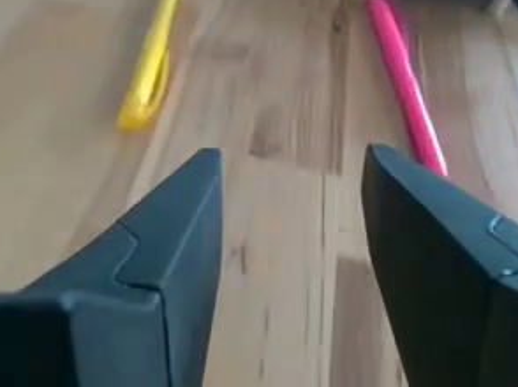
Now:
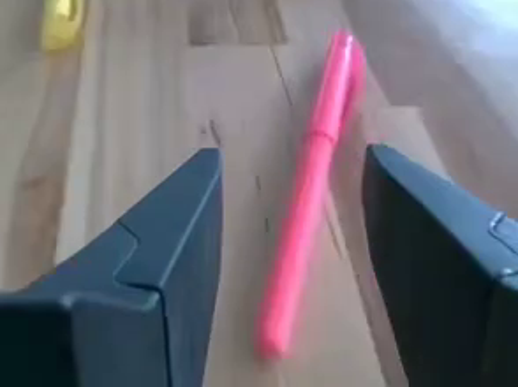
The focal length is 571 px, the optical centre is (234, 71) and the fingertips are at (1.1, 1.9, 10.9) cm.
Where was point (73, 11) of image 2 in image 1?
[154, 90]
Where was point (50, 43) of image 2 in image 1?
[125, 120]
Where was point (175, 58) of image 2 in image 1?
[232, 166]
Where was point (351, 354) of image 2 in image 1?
out of view
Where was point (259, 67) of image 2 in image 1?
[306, 197]
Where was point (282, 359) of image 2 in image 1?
out of view
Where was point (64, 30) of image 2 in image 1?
[141, 109]
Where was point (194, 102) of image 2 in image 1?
[235, 220]
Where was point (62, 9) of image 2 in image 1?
[145, 87]
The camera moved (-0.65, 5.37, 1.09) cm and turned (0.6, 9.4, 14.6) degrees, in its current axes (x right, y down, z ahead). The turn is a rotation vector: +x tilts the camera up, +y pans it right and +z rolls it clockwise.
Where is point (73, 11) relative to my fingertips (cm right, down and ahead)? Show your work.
In image 1: (154, 90)
Lens distortion: small
With the camera's turn undone = (154, 90) rotated by (-0.6, -9.4, -14.6) degrees = (65, 129)
Parallax in y = 129 - 11 = 118 px
Pixels from centre = 129 - 71 = 58 px
Depth = (focal length * move down - pixels from centre * move ahead) / parallax = (571 * 5.37 - 58 * 1.09) / 118 = (3066.27 - 63.22) / 118 = 3003.05 / 118 = 25.4 cm
Right of the camera = (x - centre x) * depth / focal length = (73 - 234) * 25.4 / 571 = -7.2 cm
Down from the camera = (y - centre y) * depth / focal length = (11 - 71) * 25.4 / 571 = -2.7 cm
From the fingertips = (right, down, depth) - fingertips = (-7.2, -2.7, 25.4) - (1.1, 1.9, 10.9) = (-8.3, -4.6, 14.5) cm
If I closed now, would that point be between the fingertips? no
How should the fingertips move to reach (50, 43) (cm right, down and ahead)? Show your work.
In image 1: (125, 120)
Lens distortion: small
With the camera's turn undone = (125, 120) rotated by (-0.6, -9.4, -14.6) degrees = (42, 168)
Parallax in y = 168 - 43 = 125 px
Pixels from centre = 168 - 71 = 97 px
Depth = (focal length * move down - pixels from centre * move ahead) / parallax = (571 * 5.37 - 97 * 1.09) / 125 = (3066.27 - 105.73) / 125 = 2960.54 / 125 = 23.7 cm
Right of the camera = (x - centre x) * depth / focal length = (50 - 234) * 23.7 / 571 = -7.6 cm
Down from the camera = (y - centre y) * depth / focal length = (43 - 71) * 23.7 / 571 = -1.2 cm
From the fingertips = (right, down, depth) - fingertips = (-7.6, -1.2, 23.7) - (1.1, 1.9, 10.9) = (-8.7, -3.1, 12.8) cm
If I closed now, would that point be between the fingertips? no
